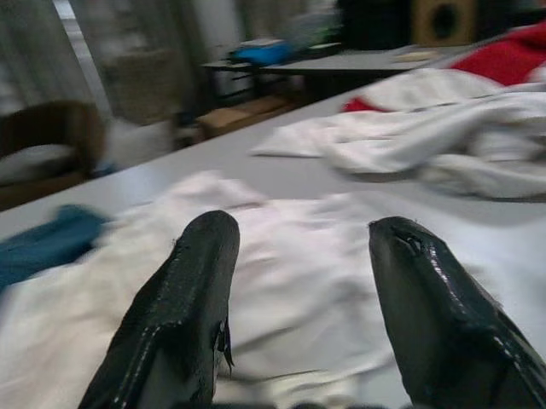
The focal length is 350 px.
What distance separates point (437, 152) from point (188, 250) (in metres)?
0.382

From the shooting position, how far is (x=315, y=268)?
0.755 feet

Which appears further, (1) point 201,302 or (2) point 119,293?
(2) point 119,293

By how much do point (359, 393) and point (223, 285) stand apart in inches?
6.81

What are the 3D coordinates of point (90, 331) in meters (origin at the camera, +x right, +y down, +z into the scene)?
(-0.091, 0.063, 0.173)

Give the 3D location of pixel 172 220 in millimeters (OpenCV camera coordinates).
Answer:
(-63, 9, 218)

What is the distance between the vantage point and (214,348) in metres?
0.074

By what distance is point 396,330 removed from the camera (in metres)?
0.082

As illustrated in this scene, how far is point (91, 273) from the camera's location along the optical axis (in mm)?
193

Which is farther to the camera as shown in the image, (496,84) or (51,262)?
(496,84)

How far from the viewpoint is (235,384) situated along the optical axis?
20.7 cm

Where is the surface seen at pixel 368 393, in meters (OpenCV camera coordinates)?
(0.058, 0.114, 0.208)

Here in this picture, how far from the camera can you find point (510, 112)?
0.347m

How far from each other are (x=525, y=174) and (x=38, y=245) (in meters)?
0.441

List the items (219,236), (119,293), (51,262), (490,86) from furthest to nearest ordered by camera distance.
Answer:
(490,86) → (51,262) → (119,293) → (219,236)

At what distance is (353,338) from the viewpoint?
219mm

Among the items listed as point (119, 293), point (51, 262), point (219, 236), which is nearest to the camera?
point (219, 236)

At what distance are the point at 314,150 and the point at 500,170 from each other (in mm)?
258

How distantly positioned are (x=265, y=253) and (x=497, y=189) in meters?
0.262

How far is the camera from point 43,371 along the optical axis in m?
0.163

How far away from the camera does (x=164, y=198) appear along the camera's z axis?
0.752ft

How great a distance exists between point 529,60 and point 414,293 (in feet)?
2.125

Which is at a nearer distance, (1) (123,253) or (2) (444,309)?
(2) (444,309)
